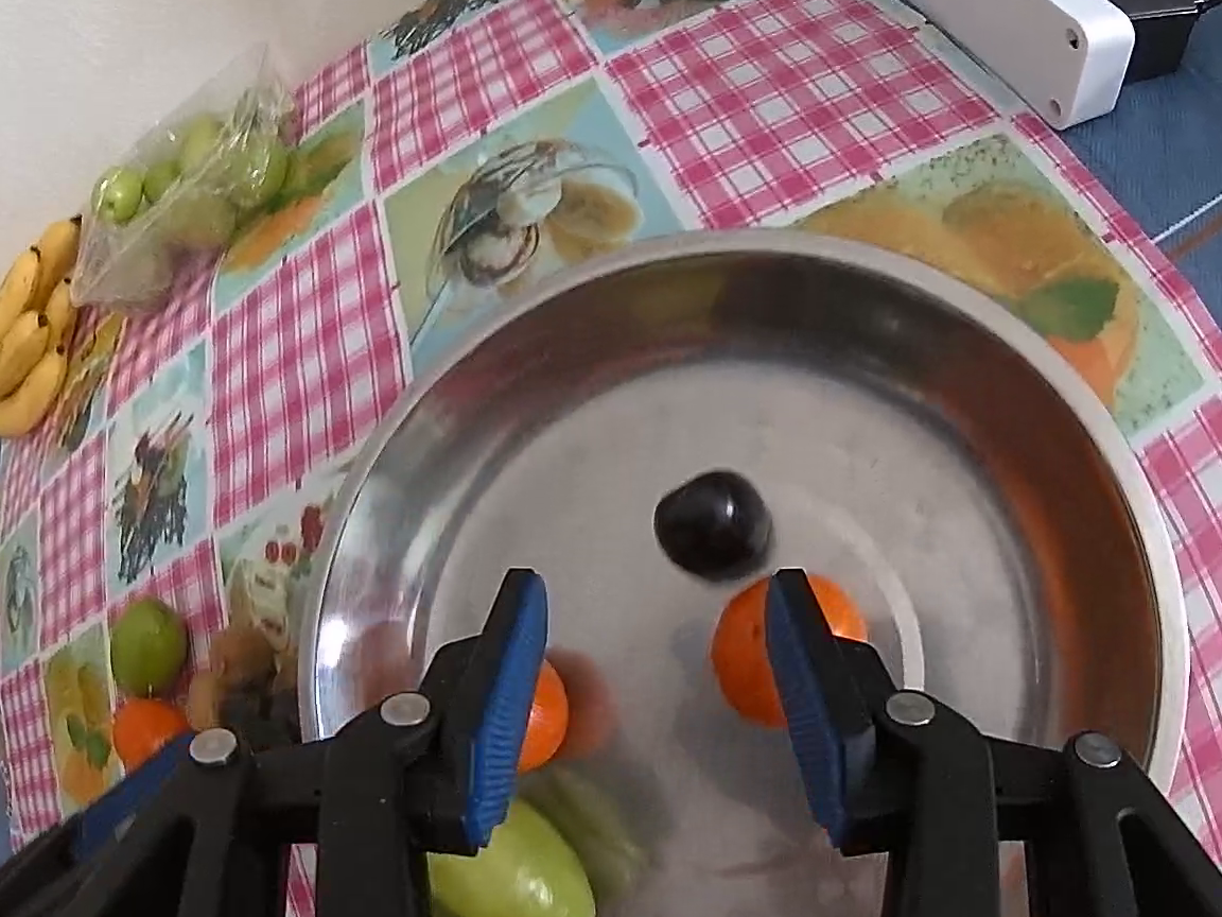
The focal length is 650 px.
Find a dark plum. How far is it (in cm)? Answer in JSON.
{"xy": [713, 523], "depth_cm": 15.6}
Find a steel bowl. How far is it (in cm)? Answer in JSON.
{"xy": [1058, 370], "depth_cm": 13.2}
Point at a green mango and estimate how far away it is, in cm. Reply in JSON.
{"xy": [509, 874], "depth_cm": 13.3}
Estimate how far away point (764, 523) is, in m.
0.16
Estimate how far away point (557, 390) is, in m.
0.20
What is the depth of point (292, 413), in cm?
25.3
